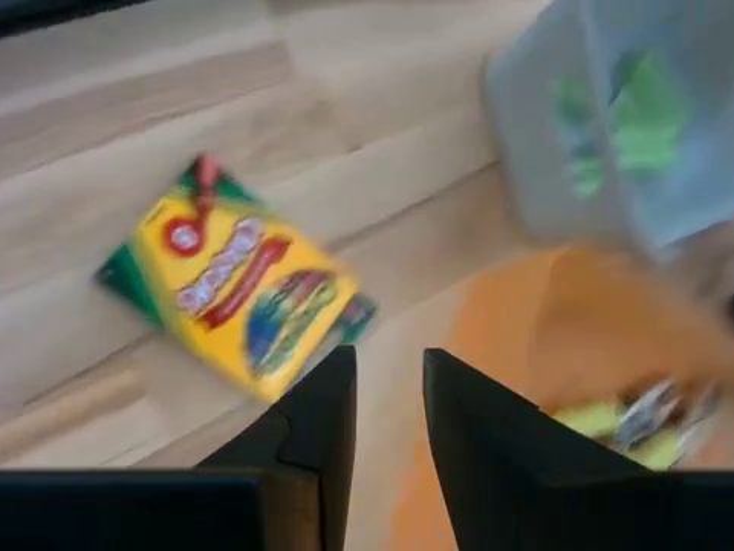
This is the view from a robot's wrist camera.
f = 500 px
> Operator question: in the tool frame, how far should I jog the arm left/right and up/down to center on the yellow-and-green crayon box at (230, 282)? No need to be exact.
Left: 0.06 m, down: 0.02 m.
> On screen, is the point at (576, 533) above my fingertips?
No.
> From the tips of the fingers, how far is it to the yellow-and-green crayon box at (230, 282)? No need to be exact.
~0.13 m.
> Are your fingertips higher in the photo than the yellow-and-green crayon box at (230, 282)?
No.
